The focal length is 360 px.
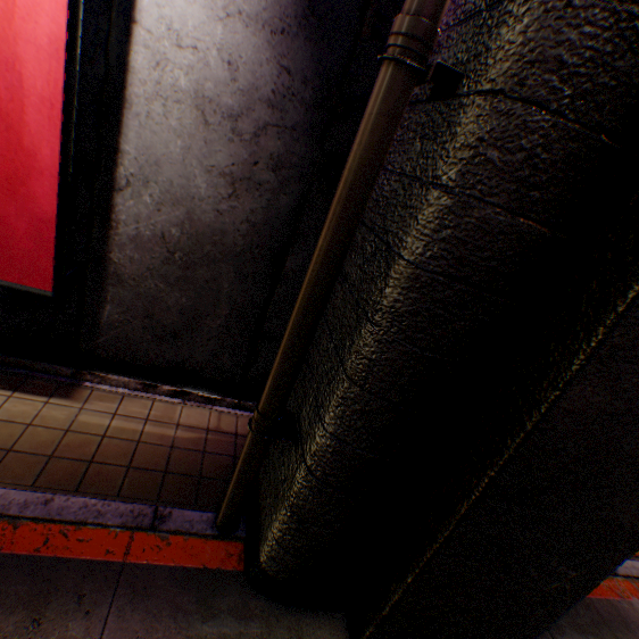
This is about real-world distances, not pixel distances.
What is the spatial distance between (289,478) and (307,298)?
4.80 feet

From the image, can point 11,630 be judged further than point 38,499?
No

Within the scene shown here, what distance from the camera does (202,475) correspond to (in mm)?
3687

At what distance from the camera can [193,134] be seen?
3410mm

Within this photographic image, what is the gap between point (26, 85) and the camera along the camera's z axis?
2522mm

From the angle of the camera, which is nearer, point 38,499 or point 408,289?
point 408,289

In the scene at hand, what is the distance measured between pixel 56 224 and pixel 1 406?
2048 mm

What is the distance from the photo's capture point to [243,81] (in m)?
3.29

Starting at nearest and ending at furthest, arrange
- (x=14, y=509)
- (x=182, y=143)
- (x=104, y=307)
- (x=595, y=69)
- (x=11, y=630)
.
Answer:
(x=595, y=69) → (x=11, y=630) → (x=14, y=509) → (x=182, y=143) → (x=104, y=307)

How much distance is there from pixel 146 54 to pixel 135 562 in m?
4.21

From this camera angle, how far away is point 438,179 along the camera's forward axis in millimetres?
1845

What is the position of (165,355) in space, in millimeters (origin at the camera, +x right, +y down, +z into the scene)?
(-1905, 443, 4390)

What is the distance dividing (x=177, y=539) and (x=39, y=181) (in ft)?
10.4

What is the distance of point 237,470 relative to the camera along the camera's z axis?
300cm

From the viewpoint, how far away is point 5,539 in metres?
2.59

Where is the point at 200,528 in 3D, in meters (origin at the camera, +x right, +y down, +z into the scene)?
(-1.08, 1.88, 3.21)

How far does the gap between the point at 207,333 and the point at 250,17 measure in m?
3.11

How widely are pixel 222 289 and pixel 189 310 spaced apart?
1.57ft

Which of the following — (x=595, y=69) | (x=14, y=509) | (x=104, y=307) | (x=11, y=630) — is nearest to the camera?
(x=595, y=69)

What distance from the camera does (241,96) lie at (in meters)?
3.34

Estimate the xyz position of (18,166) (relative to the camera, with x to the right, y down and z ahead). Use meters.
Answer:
(-2.33, -1.18, 2.73)

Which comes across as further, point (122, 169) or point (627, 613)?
point (627, 613)

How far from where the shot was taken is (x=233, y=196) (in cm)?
372
